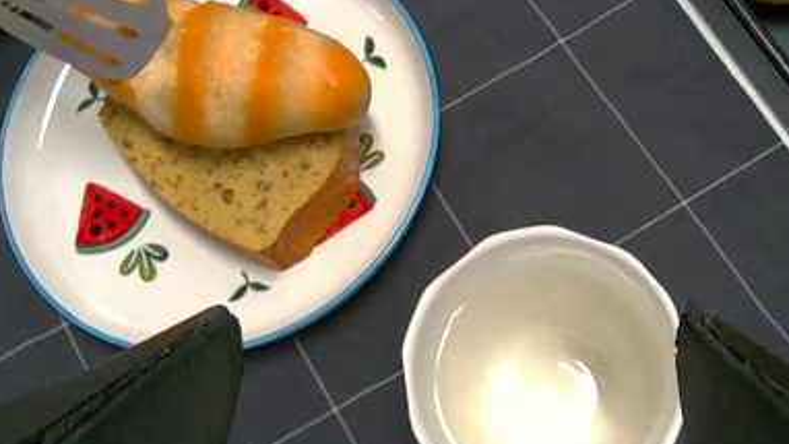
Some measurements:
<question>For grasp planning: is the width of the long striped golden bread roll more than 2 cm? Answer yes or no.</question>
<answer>Yes</answer>
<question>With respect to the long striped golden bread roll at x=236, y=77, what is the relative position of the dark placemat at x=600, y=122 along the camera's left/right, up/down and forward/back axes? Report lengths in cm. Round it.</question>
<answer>right by 15, down by 1, forward by 5</answer>
